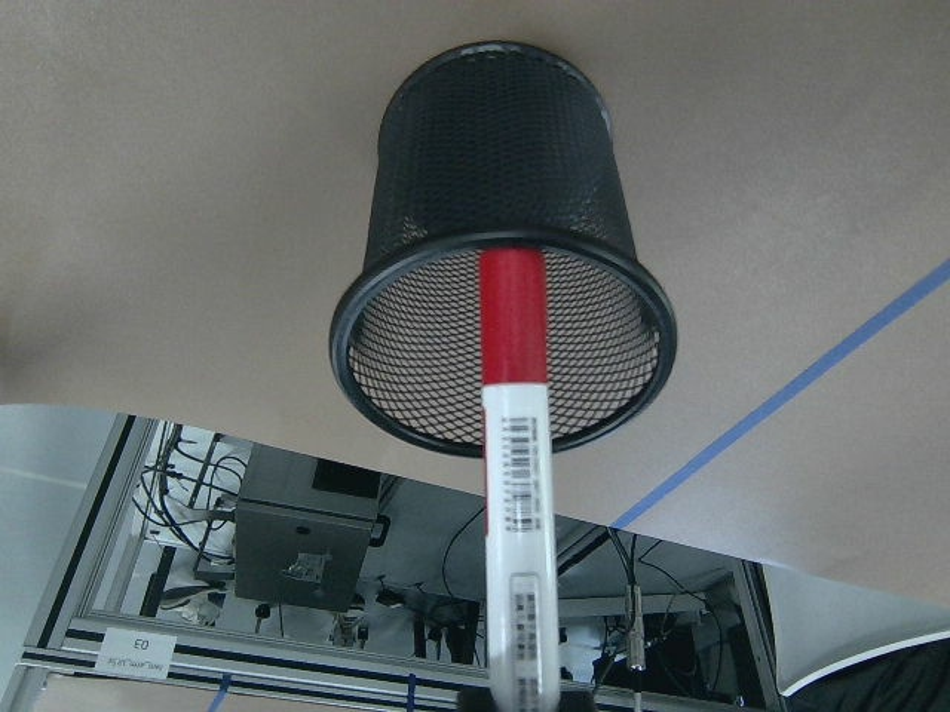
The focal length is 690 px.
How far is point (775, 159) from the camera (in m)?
0.254
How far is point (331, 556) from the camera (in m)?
1.638
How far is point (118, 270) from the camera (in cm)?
29.8
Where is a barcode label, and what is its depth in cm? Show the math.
Pixel: (520, 430)
Opposite edges: (519, 417), (521, 531)
Size in pixels = √((521 − 519)² + (531 − 417)²) = 114 px
Real size ≈ 2.3 cm
Distance = focal length × real size / size in pixels = 690 × 2.3 / 114 = 13.9 cm
